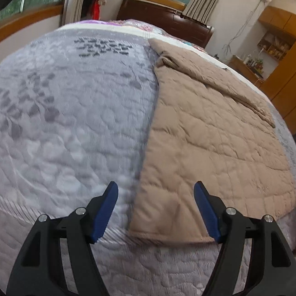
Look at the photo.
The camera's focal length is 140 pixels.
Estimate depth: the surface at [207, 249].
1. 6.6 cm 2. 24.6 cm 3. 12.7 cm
3. 12.7 cm

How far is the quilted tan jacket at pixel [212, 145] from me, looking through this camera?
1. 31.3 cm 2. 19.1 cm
2. 19.1 cm

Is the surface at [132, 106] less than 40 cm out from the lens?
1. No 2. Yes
2. Yes

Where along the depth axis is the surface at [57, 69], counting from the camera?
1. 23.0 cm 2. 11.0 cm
1. 23.0 cm

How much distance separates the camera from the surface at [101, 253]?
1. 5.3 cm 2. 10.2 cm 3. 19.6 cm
2. 10.2 cm

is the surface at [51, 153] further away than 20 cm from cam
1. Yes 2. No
2. No

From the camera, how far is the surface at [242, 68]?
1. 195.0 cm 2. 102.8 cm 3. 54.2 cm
1. 195.0 cm

